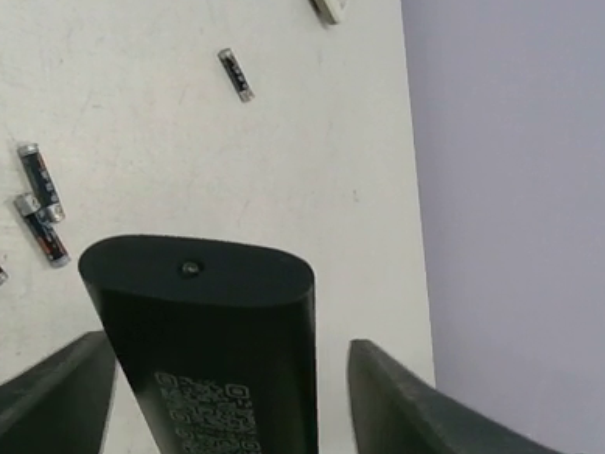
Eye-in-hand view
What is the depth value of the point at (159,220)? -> 39.6 cm
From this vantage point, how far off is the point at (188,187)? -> 42.5 cm
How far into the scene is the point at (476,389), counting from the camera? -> 79.0 cm
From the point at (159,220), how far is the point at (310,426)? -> 29.3 cm
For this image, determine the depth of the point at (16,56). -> 31.9 cm
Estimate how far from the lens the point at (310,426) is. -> 12.3 cm
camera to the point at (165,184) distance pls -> 40.6 cm
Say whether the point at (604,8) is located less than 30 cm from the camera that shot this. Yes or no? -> No
